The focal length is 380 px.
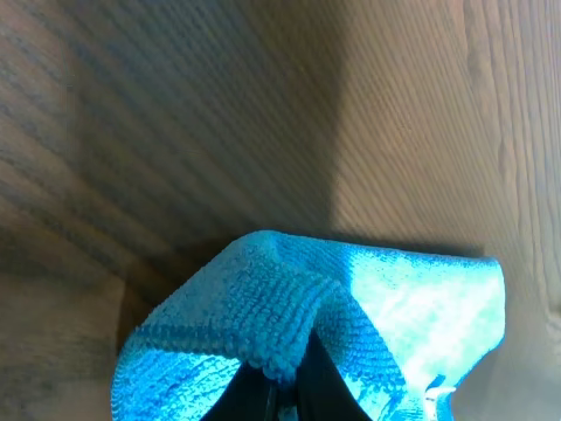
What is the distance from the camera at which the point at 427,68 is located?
0.590 feet

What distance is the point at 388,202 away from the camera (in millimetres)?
191

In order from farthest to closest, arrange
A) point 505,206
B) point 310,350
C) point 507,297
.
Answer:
point 507,297 → point 505,206 → point 310,350

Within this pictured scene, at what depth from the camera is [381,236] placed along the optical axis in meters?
0.196

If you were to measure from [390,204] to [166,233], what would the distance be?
0.385 feet

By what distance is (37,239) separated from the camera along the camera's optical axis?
0.099m

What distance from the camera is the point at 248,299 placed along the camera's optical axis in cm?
9.0

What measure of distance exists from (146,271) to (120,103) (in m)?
0.052

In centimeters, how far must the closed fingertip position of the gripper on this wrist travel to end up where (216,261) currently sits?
4.1

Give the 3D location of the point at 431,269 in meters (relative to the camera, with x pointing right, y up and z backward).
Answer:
(0.083, -0.032, -0.206)

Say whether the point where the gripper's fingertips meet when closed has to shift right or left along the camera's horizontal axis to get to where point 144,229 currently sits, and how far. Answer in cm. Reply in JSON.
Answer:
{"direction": "left", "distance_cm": 4.2}

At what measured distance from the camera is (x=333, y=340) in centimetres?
10.7

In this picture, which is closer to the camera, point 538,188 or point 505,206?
point 505,206

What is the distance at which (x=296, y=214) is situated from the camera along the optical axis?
0.506ft

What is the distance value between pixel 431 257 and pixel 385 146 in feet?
0.238

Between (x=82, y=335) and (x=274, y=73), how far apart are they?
10.3 cm

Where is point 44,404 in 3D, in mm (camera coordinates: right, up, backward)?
(-70, -58, -112)

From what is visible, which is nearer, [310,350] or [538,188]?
[310,350]

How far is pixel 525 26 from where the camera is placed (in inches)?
8.99

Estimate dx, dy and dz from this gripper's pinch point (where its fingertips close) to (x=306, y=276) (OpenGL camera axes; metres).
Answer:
(0.007, 0.016, -0.007)

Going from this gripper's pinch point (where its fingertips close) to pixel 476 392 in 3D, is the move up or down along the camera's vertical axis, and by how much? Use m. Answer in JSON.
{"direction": "down", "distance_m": 0.153}

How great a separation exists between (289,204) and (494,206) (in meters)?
0.200

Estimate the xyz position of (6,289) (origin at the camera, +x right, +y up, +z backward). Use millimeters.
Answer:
(-71, -20, -98)

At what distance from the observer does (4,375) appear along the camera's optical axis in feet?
0.339

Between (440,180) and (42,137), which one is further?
(440,180)

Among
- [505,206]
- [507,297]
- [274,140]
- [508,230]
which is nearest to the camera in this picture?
[274,140]

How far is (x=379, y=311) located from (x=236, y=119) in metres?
0.122
